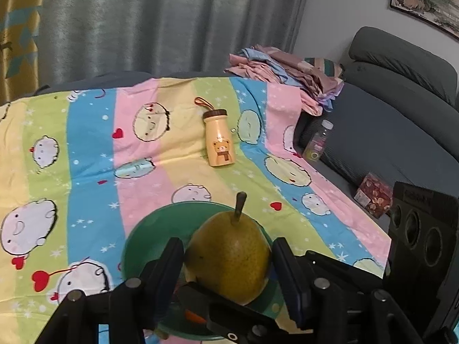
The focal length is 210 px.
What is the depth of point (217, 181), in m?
0.488
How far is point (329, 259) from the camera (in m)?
0.157
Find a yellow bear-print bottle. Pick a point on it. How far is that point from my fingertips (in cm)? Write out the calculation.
Where the fingertips would meet: at (229, 244), depth ≈ 13.1 cm
Yellow bear-print bottle: at (217, 137), depth ≈ 49.8 cm
Forward = object depth − fingertip depth = 49.8 − 13.1 = 36.7 cm
Right of the fingertips ≈ -3.0 cm
Down from the fingertips ≈ -16.2 cm
Total distance = √(forward² + right² + down²) = √(36.7² + (-3.0)² + (-16.2)²) = 40.2 cm
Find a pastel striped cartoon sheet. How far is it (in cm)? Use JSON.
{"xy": [68, 158], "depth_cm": 38.0}
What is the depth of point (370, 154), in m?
0.591
